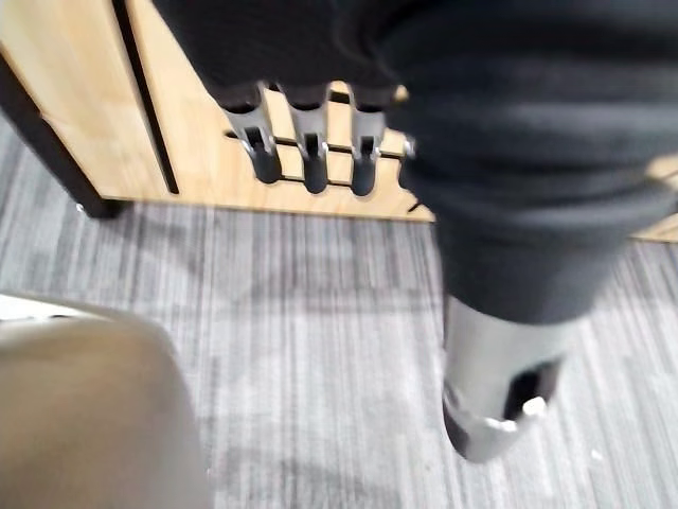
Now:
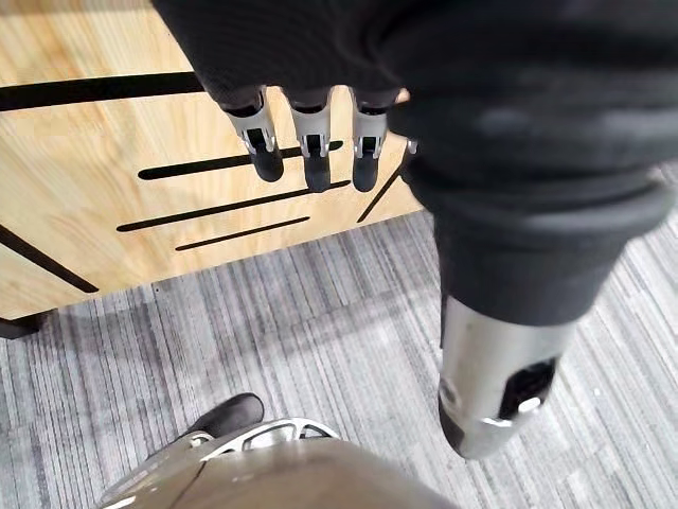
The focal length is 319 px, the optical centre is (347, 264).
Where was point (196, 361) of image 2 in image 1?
[231, 289]
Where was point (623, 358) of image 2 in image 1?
[630, 432]
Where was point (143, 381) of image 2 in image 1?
[184, 290]
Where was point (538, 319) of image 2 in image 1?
on the gripper
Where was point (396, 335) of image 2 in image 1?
[412, 331]
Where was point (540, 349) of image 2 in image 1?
on the gripper
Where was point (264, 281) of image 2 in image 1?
[307, 241]
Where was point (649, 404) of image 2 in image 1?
[645, 486]
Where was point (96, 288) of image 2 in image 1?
[178, 191]
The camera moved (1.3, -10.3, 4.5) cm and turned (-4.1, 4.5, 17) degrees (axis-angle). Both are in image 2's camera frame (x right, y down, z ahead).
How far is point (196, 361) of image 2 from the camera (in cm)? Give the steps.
In image 1: (231, 289)
Lens distortion: small
With the camera's turn undone = (231, 289) rotated by (4.1, -4.5, -17) degrees = (212, 304)
Shift in y = 304 − 361 = -57 px
Pixels from centre = 304 − 264 = 40 px
Depth = (focal length × move down − pixels from centre × move ahead) ÷ shift = (319 × (-10.3) − 40 × 4.5) ÷ (-57) = (-3285.7 − 180) ÷ (-57) = -3465.7 ÷ (-57) = 60.8 cm
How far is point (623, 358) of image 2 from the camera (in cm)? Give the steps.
In image 1: (630, 432)
Lens distortion: small
With the camera's turn undone = (630, 432) rotated by (4.1, -4.5, -17) degrees = (612, 317)
Shift in y = 317 − 358 = -41 px
Pixels from centre = 317 − 264 = 53 px
Depth = (focal length × move down − pixels from centre × move ahead) ÷ shift = (319 × (-10.3) − 53 × 4.5) ÷ (-41) = (-3285.7 − 238.5) ÷ (-41) = -3524.2 ÷ (-41) = 86.0 cm
